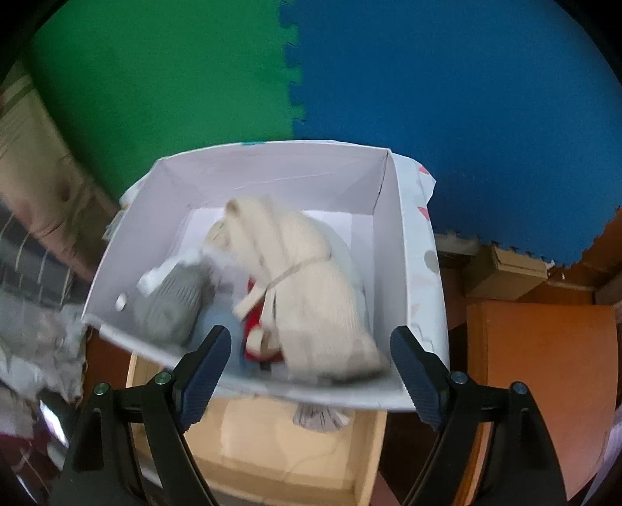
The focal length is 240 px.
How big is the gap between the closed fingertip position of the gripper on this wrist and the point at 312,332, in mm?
35

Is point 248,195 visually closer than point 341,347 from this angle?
No

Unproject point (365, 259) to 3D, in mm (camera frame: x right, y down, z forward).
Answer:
(66, -8, 313)

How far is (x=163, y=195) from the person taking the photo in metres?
0.292

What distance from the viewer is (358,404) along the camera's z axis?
0.690 feet

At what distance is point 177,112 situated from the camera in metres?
0.388

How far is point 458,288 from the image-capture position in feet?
2.456

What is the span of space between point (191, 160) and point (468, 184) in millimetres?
548

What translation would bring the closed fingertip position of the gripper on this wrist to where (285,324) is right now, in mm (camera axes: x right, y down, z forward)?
(-22, 4, 34)

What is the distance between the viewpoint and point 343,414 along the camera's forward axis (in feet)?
1.026

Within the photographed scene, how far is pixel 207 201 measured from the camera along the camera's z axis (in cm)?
36.6

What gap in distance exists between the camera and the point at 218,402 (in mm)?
353

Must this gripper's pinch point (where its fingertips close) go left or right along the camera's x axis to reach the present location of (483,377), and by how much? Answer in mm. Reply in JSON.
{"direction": "right", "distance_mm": 179}

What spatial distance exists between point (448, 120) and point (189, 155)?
0.448 metres

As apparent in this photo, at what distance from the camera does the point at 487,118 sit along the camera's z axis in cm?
30.1

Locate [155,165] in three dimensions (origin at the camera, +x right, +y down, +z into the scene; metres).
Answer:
(-0.226, -0.141, 0.262)

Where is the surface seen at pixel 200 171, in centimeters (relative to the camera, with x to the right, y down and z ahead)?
(-17.3, -14.1, 30.9)

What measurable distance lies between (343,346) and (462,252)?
2.258 ft

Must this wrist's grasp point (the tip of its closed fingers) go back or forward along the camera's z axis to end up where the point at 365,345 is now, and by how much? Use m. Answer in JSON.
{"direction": "forward", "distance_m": 0.033}

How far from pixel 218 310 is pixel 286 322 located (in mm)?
138

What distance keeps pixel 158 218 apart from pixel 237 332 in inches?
8.05

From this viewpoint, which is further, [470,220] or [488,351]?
[470,220]

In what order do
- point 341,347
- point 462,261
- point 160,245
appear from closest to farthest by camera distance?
point 341,347 → point 160,245 → point 462,261

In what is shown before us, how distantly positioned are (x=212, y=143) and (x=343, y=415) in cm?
60.9

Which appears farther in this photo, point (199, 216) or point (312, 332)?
point (199, 216)

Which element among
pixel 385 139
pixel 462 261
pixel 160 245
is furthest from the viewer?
pixel 462 261

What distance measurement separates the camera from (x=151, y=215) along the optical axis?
272 mm
